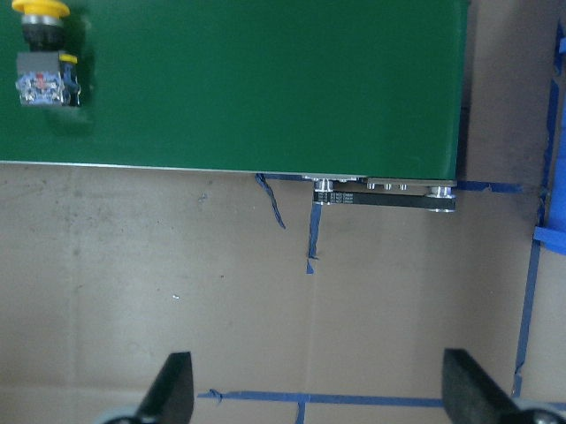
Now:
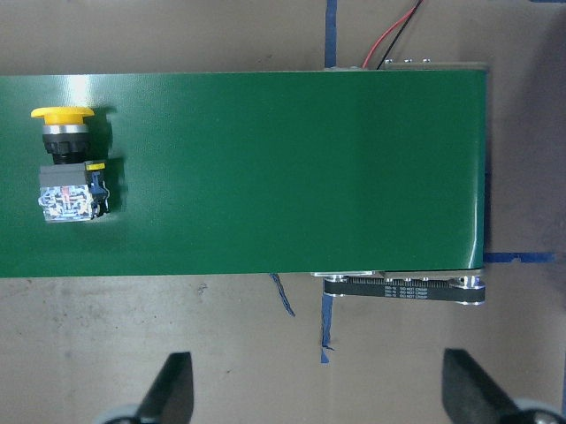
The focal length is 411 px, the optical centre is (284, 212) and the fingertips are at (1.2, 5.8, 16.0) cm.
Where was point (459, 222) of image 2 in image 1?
[437, 131]
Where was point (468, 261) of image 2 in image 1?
[442, 170]
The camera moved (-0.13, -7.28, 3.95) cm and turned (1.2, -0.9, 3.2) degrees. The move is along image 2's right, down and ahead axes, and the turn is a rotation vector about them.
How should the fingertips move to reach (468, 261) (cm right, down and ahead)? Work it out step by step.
In image 1: (442, 170)
Lens distortion: small
Without the rotation = (442, 170) rotated by (-1.2, 0.9, -3.2) degrees = (447, 169)
Parallax in y = 169 - 261 = -92 px
Pixels from centre = 169 - 212 = -43 px
Depth = (focal length × move down - pixels from centre × move ahead) / parallax = (411 × (-7.28) - (-43) × 3.95) / (-92) = (-2992.08 - (-169.85)) / (-92) = -2822.23 / (-92) = 30.7 cm
Right of the camera = (x - centre x) × depth / focal length = (468 - 284) × 30.7 / 411 = 13.7 cm
Down from the camera = (y - centre y) × depth / focal length = (261 - 212) × 30.7 / 411 = 3.7 cm
Offset = (right, down, depth) - fingertips = (13.7, 3.7, 30.7) - (1.2, 5.8, 16.0) = (12.5, -2.1, 14.7) cm
Between the fingers? no
